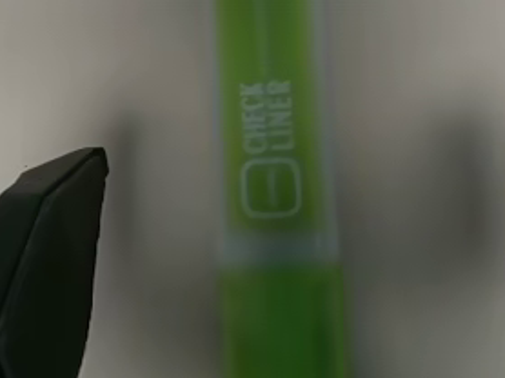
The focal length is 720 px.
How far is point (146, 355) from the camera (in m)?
0.150
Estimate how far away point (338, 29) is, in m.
0.150
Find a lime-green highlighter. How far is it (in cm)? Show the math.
Location: (282, 288)
Edge pixels: (218, 168), (330, 160)
Size in the image = sqrt((330 - 218)^2 + (168 - 160)^2) = 112 px
Actual size: about 2.3 cm
Depth = focal length * actual size / size in the image = 720 * 2.3 / 112 = 14.8 cm
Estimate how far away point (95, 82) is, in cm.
15.5
